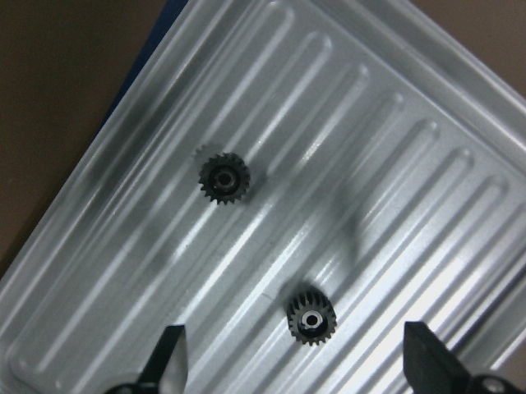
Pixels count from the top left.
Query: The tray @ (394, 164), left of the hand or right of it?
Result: right
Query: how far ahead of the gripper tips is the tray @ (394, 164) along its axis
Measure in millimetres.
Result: 14mm
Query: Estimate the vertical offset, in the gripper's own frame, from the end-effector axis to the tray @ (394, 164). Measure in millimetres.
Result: 72mm up
